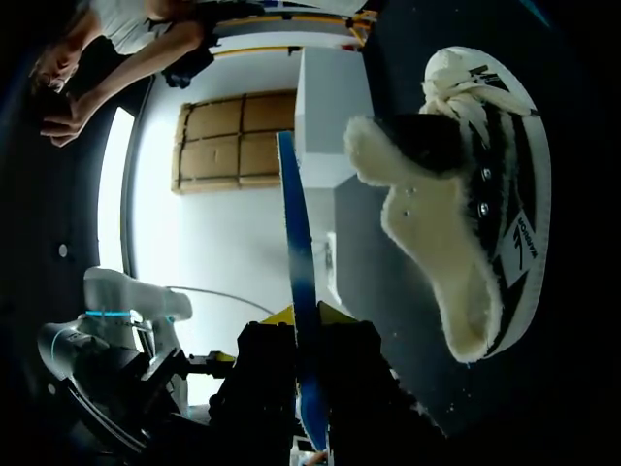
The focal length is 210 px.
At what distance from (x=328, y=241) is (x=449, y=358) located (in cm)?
143.2

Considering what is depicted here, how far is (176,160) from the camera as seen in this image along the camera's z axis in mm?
1338

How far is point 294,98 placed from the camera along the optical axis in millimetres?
1375

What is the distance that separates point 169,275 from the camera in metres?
1.512

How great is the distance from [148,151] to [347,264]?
207.4 cm

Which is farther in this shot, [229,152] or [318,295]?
[318,295]

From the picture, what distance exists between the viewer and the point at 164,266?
1506 mm

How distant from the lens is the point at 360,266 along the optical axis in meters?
0.481

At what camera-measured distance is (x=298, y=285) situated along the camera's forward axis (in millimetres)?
79

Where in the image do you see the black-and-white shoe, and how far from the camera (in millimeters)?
(485, 223), 67 millimeters

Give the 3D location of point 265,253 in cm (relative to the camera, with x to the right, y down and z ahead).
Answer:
(-34.5, 18.9, 156.6)

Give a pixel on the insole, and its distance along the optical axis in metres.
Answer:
[296,252], 0.081 metres

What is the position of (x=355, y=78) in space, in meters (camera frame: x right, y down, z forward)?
(0.099, -0.325, 0.344)

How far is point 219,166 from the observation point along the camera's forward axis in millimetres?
1375

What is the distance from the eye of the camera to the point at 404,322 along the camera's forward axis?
0.892 feet

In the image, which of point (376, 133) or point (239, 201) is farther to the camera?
point (239, 201)

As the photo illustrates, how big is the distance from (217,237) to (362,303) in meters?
1.373

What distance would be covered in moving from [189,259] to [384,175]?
178.1 centimetres

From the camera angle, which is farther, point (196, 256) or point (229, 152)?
point (196, 256)
